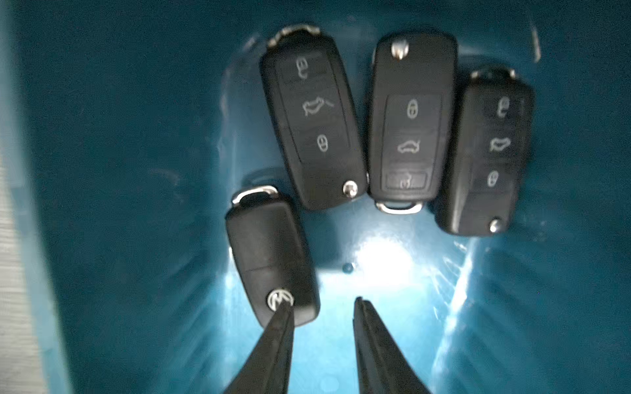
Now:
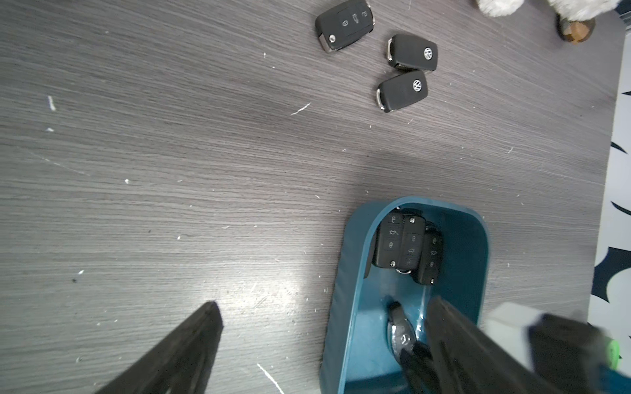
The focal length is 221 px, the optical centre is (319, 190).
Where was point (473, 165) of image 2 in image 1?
out of view
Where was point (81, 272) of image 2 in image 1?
out of view
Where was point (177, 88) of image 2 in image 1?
out of view
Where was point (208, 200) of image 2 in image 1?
out of view
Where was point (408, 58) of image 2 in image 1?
out of view
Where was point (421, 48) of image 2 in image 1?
out of view
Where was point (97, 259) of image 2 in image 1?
out of view
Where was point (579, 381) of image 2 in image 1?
moved
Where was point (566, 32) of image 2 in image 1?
out of view
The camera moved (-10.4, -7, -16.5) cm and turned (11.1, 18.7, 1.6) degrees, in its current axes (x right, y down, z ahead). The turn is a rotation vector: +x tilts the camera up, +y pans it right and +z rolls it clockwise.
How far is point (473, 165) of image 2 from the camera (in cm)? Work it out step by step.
Match in image 1: out of view, so can't triangulate
Estimated depth ≈ 32.0 cm
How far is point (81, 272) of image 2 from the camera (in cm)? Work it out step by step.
Match in image 1: out of view, so can't triangulate
Estimated depth ≈ 17.0 cm
